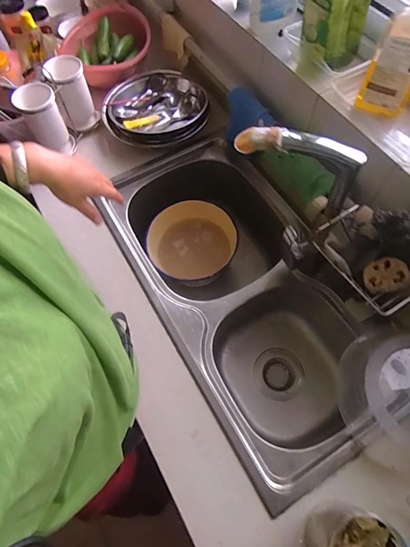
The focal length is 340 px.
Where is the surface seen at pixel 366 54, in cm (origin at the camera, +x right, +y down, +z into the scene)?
(31.0, -41.8, 65.4)

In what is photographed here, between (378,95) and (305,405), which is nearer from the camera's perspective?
(378,95)

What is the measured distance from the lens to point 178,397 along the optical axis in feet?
1.978

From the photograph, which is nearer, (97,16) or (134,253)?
(134,253)

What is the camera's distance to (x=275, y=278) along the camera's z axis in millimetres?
732

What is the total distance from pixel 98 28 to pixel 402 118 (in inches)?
34.35

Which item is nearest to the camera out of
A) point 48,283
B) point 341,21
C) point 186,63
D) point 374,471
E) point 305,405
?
point 48,283

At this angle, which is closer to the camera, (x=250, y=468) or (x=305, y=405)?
(x=250, y=468)

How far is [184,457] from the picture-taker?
1.840 ft

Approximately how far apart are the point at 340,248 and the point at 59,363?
1.544 feet

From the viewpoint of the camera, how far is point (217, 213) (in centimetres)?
88.8

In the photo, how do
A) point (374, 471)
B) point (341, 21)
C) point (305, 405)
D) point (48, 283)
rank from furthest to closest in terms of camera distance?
1. point (305, 405)
2. point (341, 21)
3. point (374, 471)
4. point (48, 283)

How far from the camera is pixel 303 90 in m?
0.666

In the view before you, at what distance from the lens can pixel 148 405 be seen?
59.9cm

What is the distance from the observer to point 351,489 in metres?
0.534

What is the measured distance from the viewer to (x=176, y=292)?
71.5 centimetres

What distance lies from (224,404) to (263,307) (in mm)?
285

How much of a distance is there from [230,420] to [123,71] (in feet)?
2.957

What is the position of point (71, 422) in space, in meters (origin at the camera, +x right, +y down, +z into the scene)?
(-0.101, 0.112, 0.257)

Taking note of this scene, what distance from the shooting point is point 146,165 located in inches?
33.16

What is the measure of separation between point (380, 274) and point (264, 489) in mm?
387

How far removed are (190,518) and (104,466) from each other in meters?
0.224

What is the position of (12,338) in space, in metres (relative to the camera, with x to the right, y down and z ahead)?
(-0.131, 0.044, 0.232)
